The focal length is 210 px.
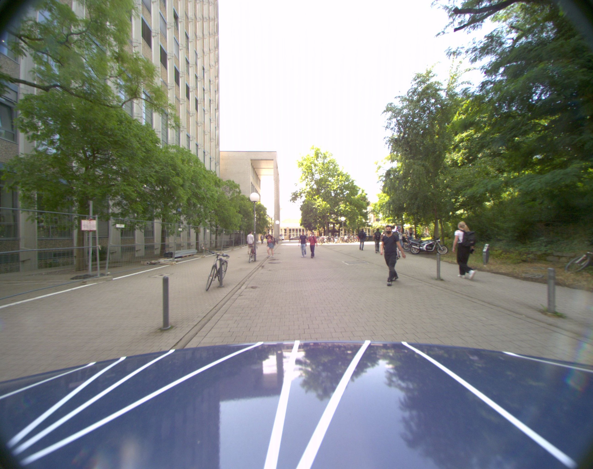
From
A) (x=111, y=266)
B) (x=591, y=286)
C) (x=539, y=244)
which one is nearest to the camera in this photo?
(x=591, y=286)

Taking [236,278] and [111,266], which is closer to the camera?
[236,278]

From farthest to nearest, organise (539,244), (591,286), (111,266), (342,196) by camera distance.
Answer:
1. (342,196)
2. (111,266)
3. (539,244)
4. (591,286)

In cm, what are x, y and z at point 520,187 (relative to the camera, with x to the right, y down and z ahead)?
(692, -154, 647)

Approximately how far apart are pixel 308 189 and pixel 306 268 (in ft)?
107

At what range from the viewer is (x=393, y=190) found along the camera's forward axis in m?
14.2

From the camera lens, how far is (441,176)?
12.3 m

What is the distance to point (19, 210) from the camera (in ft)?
23.1

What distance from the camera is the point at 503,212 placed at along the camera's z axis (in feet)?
34.8

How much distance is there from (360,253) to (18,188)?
16616 millimetres

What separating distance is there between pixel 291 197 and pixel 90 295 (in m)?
39.5

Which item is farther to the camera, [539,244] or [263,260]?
[263,260]

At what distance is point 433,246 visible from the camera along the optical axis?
41.2ft

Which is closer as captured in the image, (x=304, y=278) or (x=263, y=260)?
(x=304, y=278)

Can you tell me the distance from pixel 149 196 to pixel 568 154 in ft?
53.4

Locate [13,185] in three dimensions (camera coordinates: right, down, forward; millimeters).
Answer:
(-9152, -1660, 6705)

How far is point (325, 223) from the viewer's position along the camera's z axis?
42.1 m

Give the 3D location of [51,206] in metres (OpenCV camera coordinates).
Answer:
(-8.65, -1.06, 7.31)

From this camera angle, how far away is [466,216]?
11854mm

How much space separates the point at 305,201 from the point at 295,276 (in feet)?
122

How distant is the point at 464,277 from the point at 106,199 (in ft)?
41.9

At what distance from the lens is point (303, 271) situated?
9.30 meters

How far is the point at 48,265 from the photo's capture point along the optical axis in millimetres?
12102
